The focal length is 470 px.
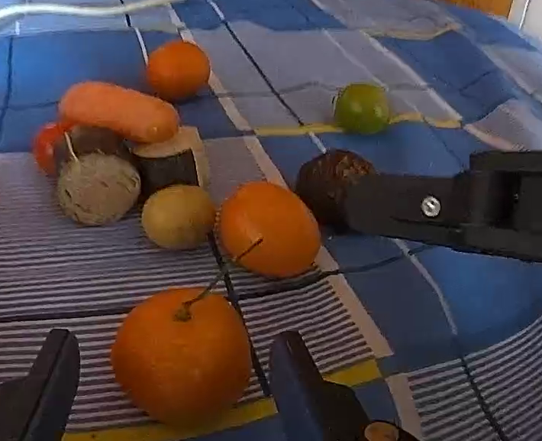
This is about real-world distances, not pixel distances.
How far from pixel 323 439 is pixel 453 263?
0.14m

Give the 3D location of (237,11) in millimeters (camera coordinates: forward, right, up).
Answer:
(397, -25, 190)

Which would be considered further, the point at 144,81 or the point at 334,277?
the point at 144,81

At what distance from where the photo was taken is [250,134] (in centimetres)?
25.9

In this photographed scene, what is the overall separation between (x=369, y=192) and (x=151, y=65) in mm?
171

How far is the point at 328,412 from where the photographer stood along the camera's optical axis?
0.08 meters

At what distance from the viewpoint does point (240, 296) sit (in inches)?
6.71

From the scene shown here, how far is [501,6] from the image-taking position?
0.70m

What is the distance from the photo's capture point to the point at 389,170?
0.828 feet

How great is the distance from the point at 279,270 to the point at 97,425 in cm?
8.3

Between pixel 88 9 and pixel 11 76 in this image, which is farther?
pixel 88 9

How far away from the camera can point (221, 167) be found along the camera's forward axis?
231 millimetres

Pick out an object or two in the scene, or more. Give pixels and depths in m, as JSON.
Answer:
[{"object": "small yellow-green fruit", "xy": [177, 216], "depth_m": 0.172}, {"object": "dark brown fruit", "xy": [330, 178], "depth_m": 0.204}, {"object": "carrot", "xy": [117, 111], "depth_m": 0.192}, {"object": "green lime", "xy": [362, 108], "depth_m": 0.265}]

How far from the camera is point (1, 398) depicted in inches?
2.96

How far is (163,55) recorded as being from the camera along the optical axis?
0.26 m

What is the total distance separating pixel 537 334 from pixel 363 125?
0.15 meters

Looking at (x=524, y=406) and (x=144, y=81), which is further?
(x=144, y=81)

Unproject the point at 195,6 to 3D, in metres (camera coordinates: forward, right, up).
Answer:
(0.389, -0.062, 0.193)
